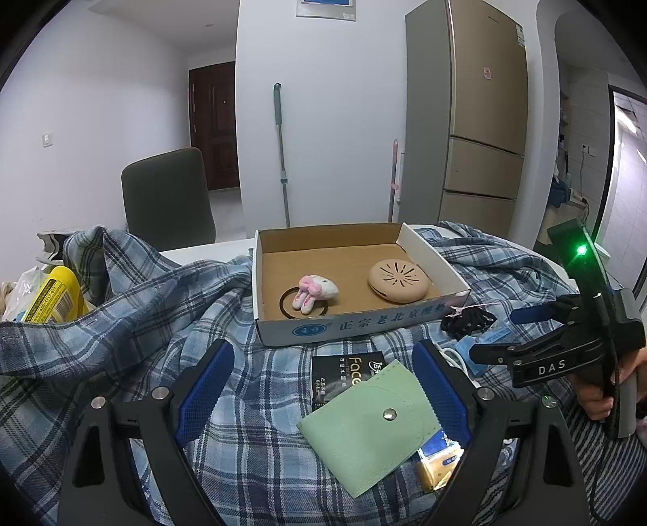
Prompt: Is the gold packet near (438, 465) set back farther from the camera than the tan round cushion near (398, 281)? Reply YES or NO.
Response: NO

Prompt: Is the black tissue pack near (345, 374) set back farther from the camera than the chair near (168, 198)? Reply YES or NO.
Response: NO

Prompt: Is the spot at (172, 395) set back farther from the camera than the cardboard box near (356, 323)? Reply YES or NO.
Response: NO

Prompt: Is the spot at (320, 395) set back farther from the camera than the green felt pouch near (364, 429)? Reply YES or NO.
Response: YES

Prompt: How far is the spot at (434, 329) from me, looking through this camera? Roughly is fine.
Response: roughly 25 centimeters

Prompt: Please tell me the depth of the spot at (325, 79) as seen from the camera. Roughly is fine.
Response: roughly 104 centimeters

